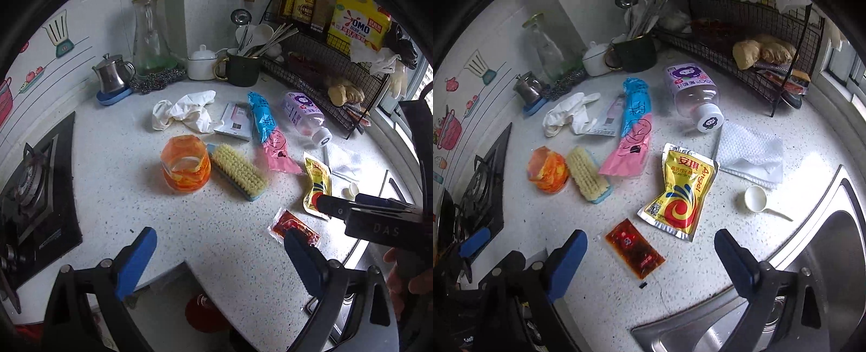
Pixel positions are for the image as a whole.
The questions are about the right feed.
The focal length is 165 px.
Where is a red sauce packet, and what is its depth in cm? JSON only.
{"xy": [635, 250], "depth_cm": 17.5}
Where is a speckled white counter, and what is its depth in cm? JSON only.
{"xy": [622, 292], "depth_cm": 16.3}
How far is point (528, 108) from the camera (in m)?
0.36
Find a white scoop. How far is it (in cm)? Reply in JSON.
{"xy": [758, 203], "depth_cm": 15.6}
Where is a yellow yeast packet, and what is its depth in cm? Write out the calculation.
Location: (680, 194)
Endpoints: (663, 230), (695, 152)
Size in the image = √((695 − 663)² + (230 − 152)²) = 84 px
Real size ≈ 9.7 cm
Depth = focal length × real size ÷ size in the image = 165 × 9.7 ÷ 84 = 19.1 cm
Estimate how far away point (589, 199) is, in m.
0.20
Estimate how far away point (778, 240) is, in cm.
14.1
